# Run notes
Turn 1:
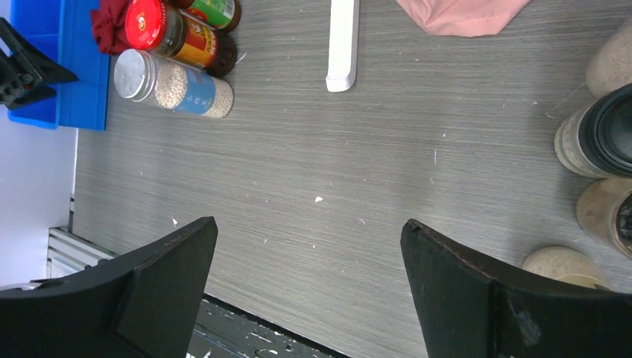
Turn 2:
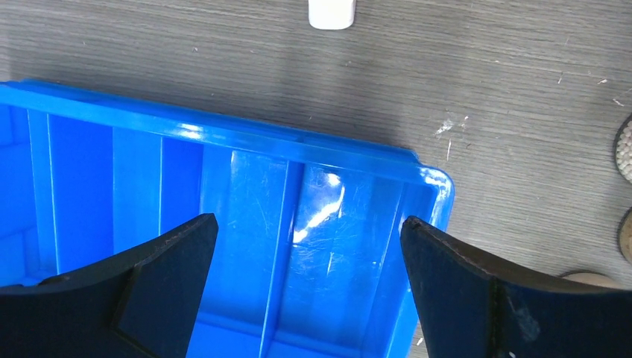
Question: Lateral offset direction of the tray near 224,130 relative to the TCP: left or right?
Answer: left

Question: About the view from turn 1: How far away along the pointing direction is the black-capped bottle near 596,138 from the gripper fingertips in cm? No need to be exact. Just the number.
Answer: 7

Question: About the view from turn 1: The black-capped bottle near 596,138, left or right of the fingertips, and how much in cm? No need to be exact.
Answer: 19 right

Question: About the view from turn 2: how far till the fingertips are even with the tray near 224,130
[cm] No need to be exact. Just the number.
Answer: 5

